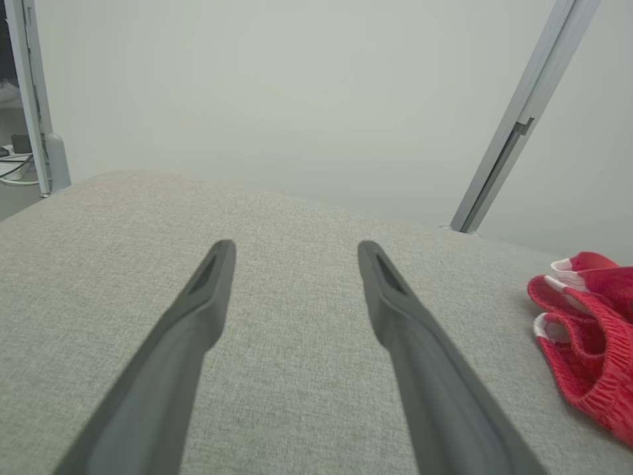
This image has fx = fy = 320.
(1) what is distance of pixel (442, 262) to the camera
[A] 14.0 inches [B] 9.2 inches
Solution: [A] 14.0 inches
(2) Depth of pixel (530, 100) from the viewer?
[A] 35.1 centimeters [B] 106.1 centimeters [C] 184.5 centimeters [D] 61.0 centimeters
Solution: [D] 61.0 centimeters
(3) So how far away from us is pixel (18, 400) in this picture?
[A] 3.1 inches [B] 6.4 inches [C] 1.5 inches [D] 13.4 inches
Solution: [B] 6.4 inches
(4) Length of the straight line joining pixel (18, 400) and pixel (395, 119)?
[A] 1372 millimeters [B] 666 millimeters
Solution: [B] 666 millimeters
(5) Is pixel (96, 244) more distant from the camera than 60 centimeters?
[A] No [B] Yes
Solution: [A] No
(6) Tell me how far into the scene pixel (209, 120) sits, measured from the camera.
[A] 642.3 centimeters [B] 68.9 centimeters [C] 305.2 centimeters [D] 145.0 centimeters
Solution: [B] 68.9 centimeters
